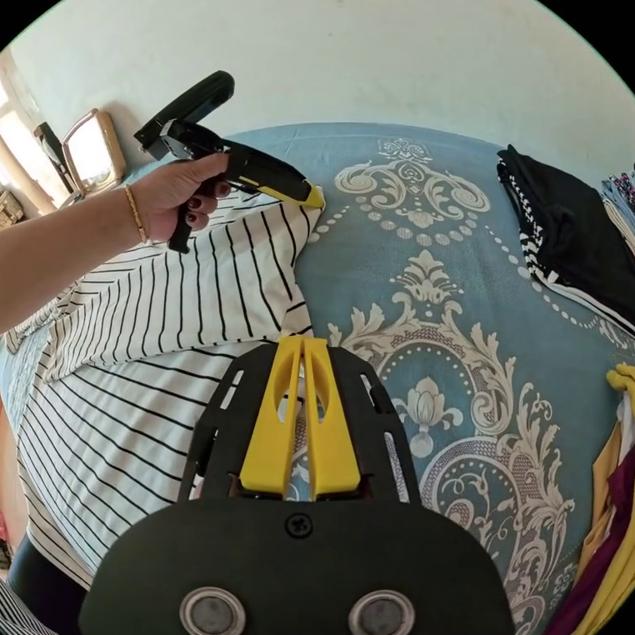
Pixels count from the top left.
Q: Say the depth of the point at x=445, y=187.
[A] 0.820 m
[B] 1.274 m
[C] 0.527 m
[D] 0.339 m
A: [D]
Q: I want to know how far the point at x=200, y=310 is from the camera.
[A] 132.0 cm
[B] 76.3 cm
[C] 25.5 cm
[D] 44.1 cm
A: [C]
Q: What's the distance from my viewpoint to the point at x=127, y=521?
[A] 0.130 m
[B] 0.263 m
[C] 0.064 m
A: [A]
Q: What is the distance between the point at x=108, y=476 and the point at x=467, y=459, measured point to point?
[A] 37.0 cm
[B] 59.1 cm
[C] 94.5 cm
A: [A]
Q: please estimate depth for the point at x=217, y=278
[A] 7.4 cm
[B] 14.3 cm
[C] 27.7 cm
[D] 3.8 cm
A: [C]
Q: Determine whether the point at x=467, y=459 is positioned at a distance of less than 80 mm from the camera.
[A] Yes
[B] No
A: [B]
